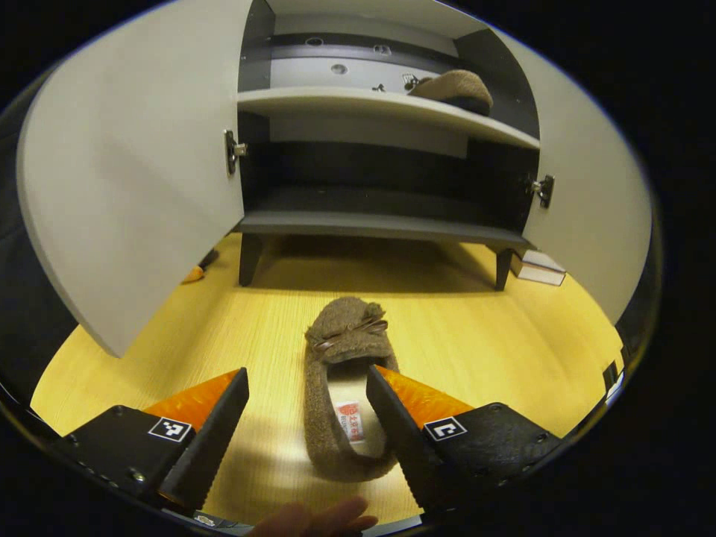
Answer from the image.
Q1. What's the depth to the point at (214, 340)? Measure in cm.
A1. 23.5 cm

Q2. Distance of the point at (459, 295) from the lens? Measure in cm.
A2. 36.8 cm

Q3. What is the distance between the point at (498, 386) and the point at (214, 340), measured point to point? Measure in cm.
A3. 34.7 cm

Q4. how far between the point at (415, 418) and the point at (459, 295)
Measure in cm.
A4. 31.6 cm

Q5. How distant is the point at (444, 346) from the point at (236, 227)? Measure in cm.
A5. 31.0 cm

